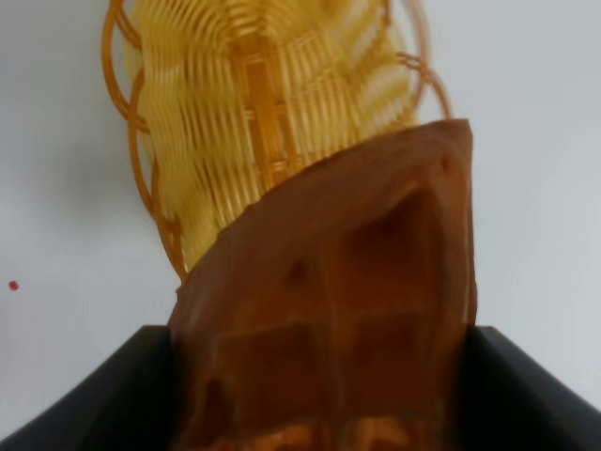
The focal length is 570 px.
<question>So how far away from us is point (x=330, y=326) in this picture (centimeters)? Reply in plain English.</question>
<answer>The camera sees point (x=330, y=326) at a depth of 10.5 cm.</answer>
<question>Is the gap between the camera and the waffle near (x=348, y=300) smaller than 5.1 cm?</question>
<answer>No</answer>
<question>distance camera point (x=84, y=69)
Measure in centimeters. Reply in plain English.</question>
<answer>Point (x=84, y=69) sits 22.2 cm from the camera.</answer>
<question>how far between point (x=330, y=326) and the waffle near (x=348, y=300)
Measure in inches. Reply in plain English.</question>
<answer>Measured point to point, point (x=330, y=326) and the waffle near (x=348, y=300) are 0.2 in apart.</answer>
